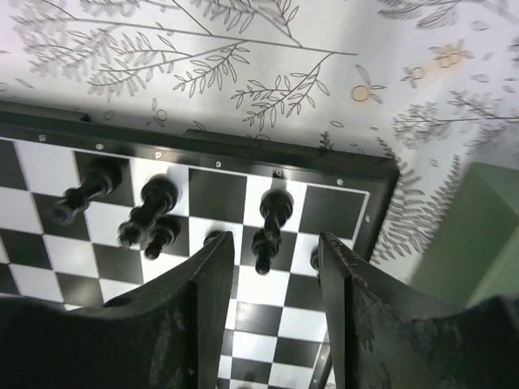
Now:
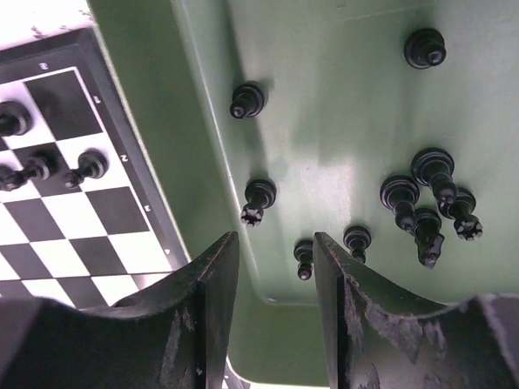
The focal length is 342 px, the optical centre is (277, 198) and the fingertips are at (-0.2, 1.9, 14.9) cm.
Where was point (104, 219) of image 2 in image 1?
[289, 296]
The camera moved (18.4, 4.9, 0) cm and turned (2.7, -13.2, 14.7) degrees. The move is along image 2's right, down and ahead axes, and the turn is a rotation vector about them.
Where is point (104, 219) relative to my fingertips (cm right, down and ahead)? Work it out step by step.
Match in image 1: (289, 296)
Lens distortion: small
Corrected for the turn = (289, 296) rotated by (-2.7, 13.2, -14.7) degrees = (399, 301)
Parallax in x = 399 - 104 = 295 px
Pixels from centre = 399 - 277 = 122 px
Depth = (focal length * move right - pixels from centre * move ahead) / parallax = (342 * 18.4 - 122 * 0) / 295 = (6292.8 - 0) / 295 = 6292.8 / 295 = 21.3 cm
Right of the camera = (x - centre x) * depth / focal length = (104 - 277) * 21.3 / 342 = -10.8 cm
Down from the camera = (y - centre y) * depth / focal length = (219 - 198) * 21.3 / 342 = 1.3 cm
From the fingertips = (right, down, depth) - fingertips = (-10.8, 1.3, 21.3) - (-0.2, 1.9, 14.9) = (-10.6, -0.6, 6.4) cm
Would closing now pinch that exact spot? no
